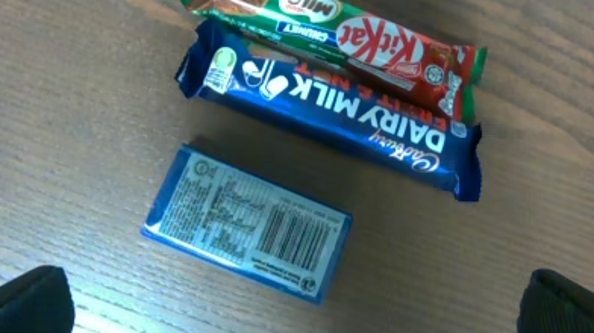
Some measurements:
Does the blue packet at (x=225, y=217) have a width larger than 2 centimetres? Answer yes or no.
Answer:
Yes
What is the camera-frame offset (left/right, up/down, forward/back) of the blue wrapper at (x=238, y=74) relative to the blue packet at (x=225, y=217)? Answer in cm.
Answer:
Right 0.3 centimetres, up 5.8 centimetres and forward 1.8 centimetres
